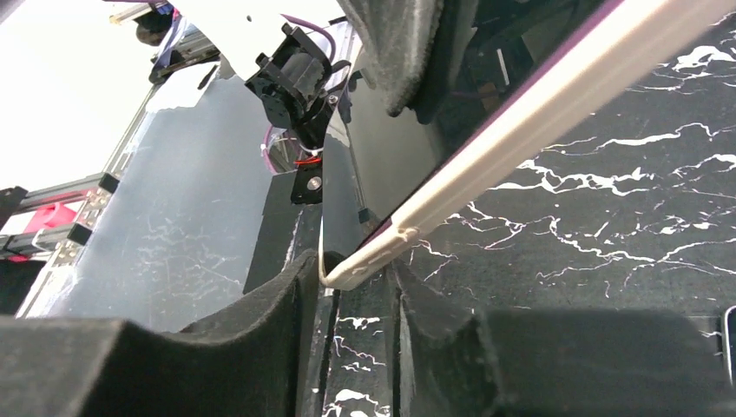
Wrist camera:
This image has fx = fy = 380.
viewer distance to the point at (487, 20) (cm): 6.4
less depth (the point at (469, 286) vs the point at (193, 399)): point at (193, 399)
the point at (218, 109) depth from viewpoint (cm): 69.1
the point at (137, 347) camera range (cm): 3.3
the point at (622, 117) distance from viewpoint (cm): 35.6
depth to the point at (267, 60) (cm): 37.8
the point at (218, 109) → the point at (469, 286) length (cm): 57.4
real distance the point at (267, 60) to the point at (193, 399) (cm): 38.6
